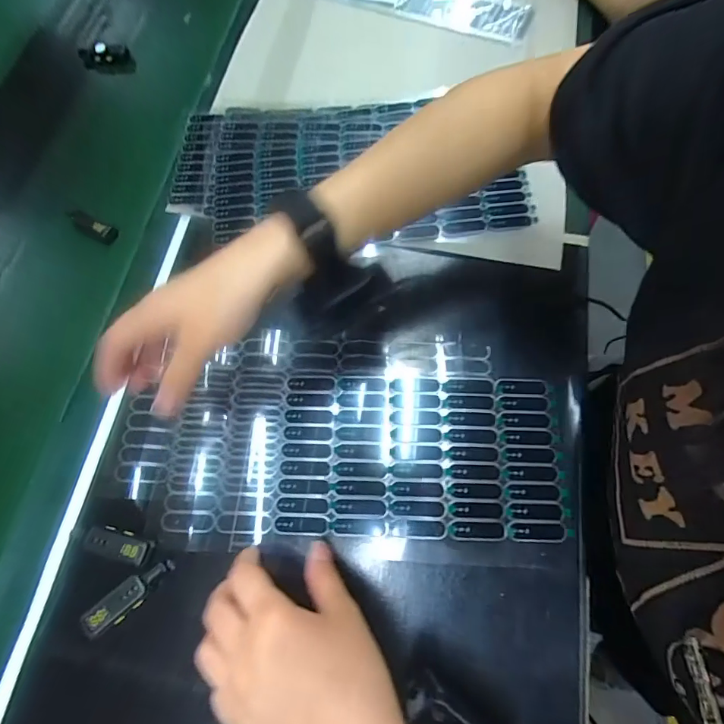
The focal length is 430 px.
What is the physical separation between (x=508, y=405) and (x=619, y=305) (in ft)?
0.578

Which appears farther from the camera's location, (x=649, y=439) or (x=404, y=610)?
(x=404, y=610)

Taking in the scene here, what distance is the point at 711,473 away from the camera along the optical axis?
0.187 metres

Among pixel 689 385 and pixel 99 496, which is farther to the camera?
pixel 99 496

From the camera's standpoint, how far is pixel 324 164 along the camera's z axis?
41.4 centimetres

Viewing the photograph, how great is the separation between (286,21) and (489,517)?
2.135 feet

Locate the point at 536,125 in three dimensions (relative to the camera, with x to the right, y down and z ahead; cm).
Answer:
(11.0, -14.9, 27.0)

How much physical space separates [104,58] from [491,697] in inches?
28.47

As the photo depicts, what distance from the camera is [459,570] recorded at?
0.294 m

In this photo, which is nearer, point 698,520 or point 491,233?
point 698,520

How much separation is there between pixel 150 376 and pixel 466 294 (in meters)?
0.258

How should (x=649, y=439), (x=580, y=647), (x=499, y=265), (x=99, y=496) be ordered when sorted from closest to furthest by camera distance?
(x=649, y=439) < (x=580, y=647) < (x=99, y=496) < (x=499, y=265)

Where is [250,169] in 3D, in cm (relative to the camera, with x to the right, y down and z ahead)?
(-10.8, -18.6, 41.5)

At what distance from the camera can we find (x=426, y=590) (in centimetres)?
29.2

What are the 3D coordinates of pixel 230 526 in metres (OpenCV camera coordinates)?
(-0.094, 0.117, 0.304)

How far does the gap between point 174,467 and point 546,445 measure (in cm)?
28.1

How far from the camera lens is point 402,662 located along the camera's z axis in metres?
0.276

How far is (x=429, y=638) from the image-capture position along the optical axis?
0.928 ft

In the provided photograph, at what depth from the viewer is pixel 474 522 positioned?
0.302 meters

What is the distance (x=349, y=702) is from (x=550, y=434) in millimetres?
226

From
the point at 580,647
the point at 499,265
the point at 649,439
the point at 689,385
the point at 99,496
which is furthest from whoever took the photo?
the point at 499,265

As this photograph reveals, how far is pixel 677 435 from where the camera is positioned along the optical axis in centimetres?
19.6

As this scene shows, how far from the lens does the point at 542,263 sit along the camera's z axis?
0.377 metres
